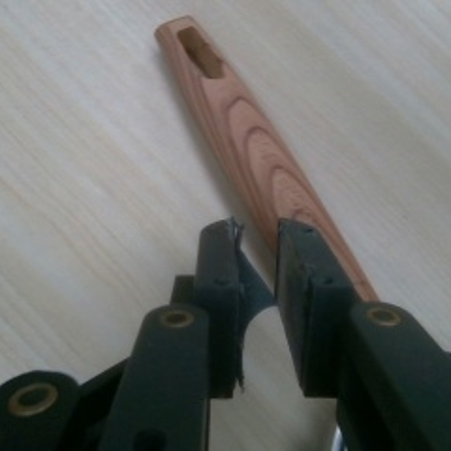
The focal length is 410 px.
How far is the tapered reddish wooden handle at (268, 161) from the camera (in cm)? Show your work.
Real span ≈ 2.2 cm
Endpoints: (232, 183), (288, 149)
Span in the image = √((288 - 232)² + (183 - 149)²) = 66 px
Distance from the camera = focal length × real span / span in the image = 410 × 2.2 / 66 = 13.7 cm
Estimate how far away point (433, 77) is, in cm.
15.5
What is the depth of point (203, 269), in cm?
8.1
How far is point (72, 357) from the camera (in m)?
0.13
